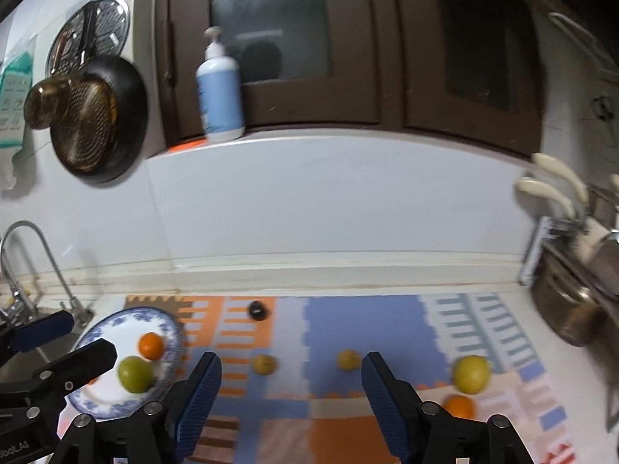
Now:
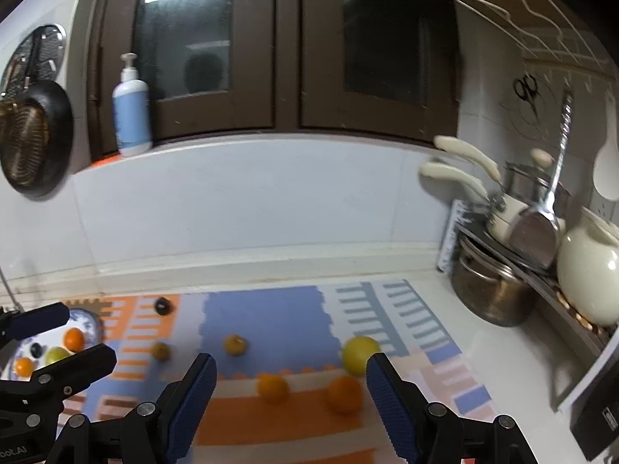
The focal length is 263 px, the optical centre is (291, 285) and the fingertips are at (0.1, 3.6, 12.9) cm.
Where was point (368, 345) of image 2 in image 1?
[479, 363]
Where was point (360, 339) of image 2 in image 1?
[471, 357]
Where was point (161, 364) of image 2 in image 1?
[263, 379]
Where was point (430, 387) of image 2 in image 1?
[521, 406]
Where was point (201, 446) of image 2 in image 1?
out of view
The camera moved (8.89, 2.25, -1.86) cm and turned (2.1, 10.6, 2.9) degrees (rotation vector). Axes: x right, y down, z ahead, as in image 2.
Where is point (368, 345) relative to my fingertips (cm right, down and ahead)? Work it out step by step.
Same point in image 1: (479, 363)
Lens distortion: too large to triangulate
Depth by eye ≈ 28.6 cm
Right of the camera ≈ 8.8 cm
Down from the camera ≈ 6.9 cm
Offset = (right, down, depth) - fingertips = (8.8, 6.9, 28.6) - (0.1, 3.6, 12.9) = (8.7, 3.3, 15.7) cm
Would closing now pinch that exact spot? no
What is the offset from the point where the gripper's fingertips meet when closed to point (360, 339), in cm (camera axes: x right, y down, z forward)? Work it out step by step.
Same point in image 1: (471, 357)
Lens distortion: too large to triangulate
Depth by eye ≈ 29.4 cm
Right of the camera ≈ 8.0 cm
Down from the camera ≈ 6.4 cm
Offset = (right, down, depth) - fingertips = (8.0, 6.4, 29.4) - (0.1, 3.6, 12.9) = (7.9, 2.8, 16.5) cm
Would closing now pinch that exact spot? no
